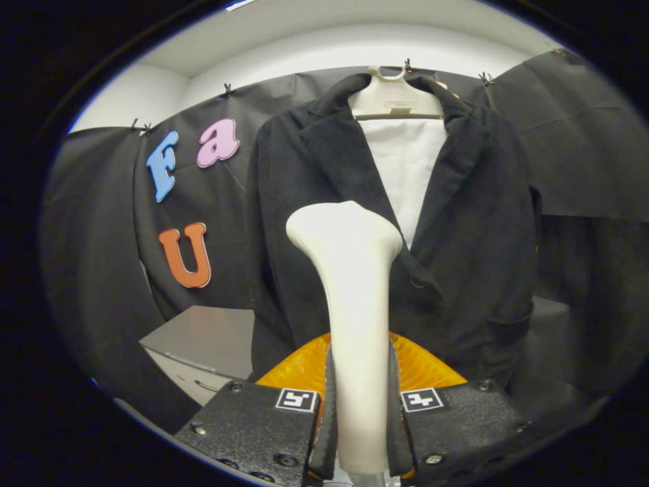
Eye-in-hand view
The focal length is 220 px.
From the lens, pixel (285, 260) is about 9.6 in away.
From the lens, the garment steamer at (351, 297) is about 4.6 in away.
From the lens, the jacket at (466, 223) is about 8.5 in away.
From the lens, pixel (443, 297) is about 8.5 in away.
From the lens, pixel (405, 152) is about 8.8 in away.
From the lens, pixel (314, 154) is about 8.8 in away.
